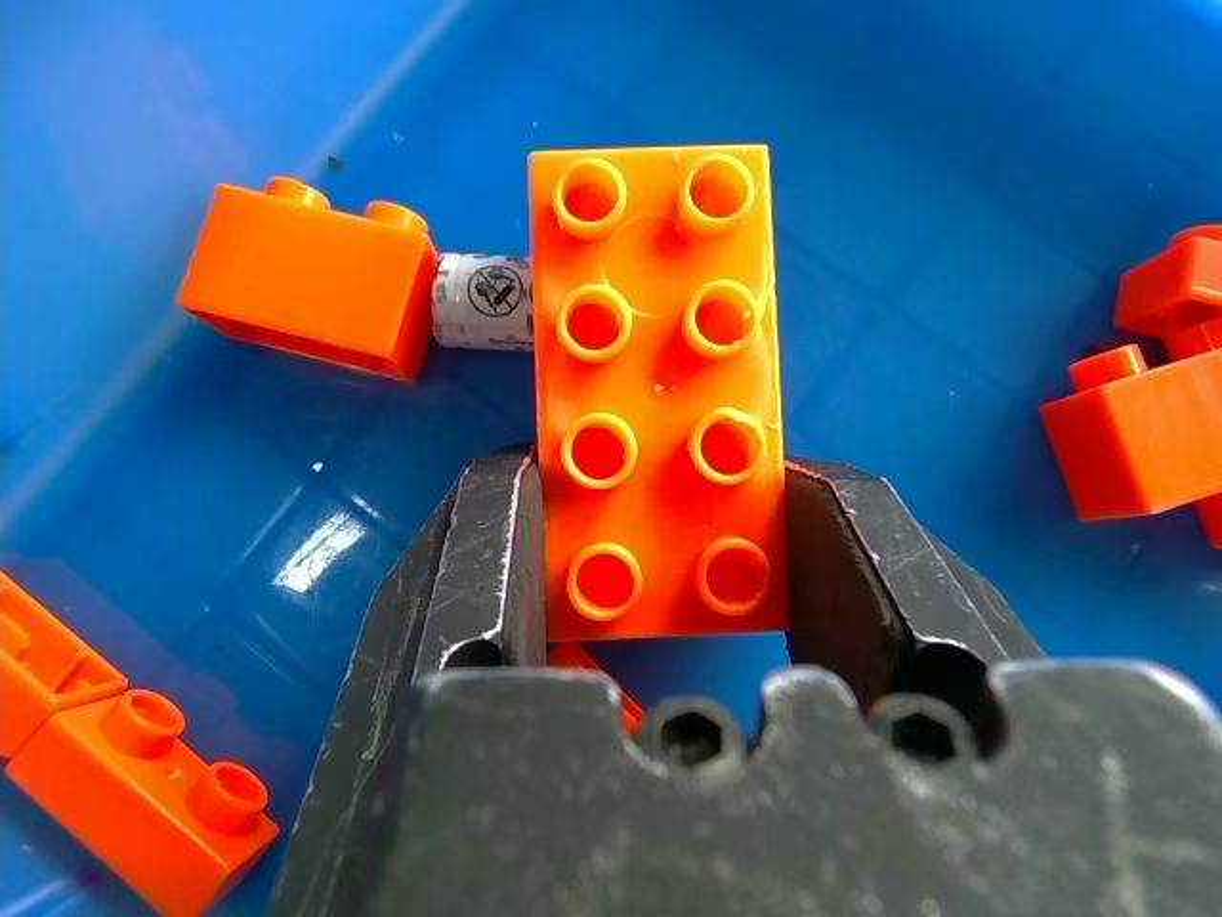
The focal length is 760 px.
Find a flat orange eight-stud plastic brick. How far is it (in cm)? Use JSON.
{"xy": [659, 392], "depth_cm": 9.2}
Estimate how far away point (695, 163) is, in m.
0.09
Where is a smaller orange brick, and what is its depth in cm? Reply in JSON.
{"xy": [316, 277], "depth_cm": 11.2}
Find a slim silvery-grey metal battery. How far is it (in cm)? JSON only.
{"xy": [480, 300], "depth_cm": 11.6}
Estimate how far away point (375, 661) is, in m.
0.07
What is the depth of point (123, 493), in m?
0.12
